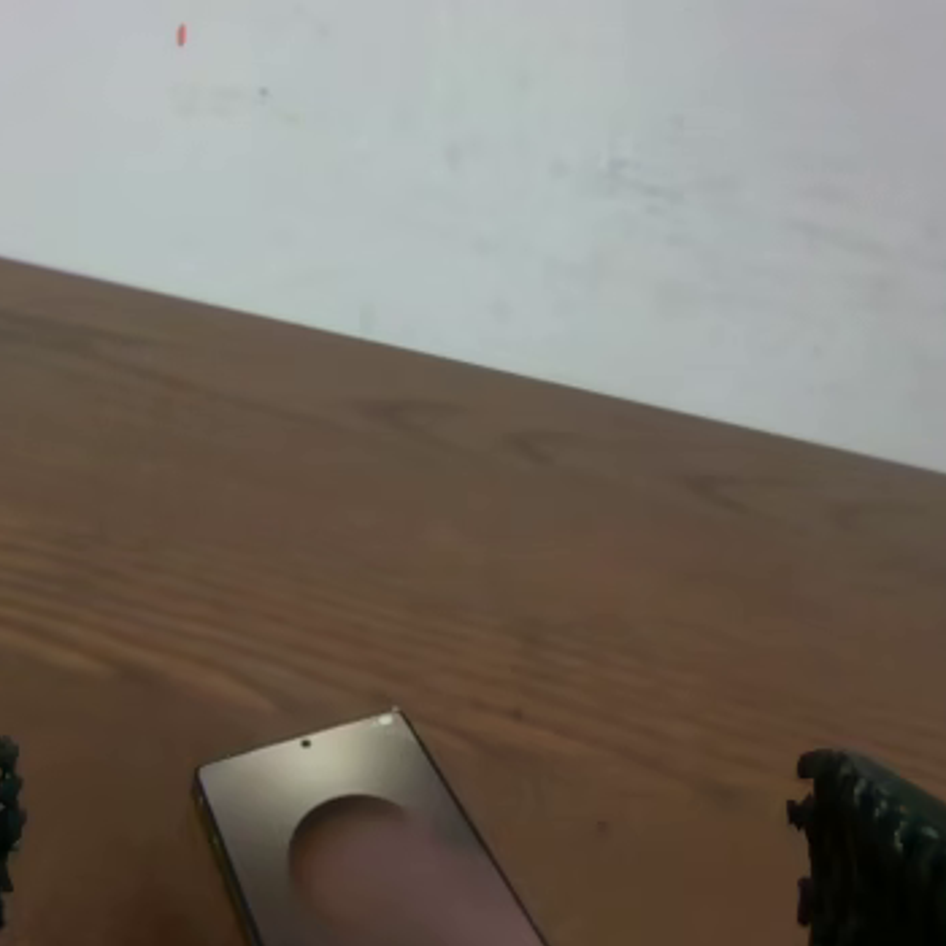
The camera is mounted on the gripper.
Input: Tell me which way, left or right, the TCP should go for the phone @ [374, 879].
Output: For the phone @ [374, 879], it's left.
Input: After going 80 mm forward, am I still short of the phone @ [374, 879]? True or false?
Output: True
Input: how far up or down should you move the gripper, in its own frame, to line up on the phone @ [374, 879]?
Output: You'd move 148 mm down.
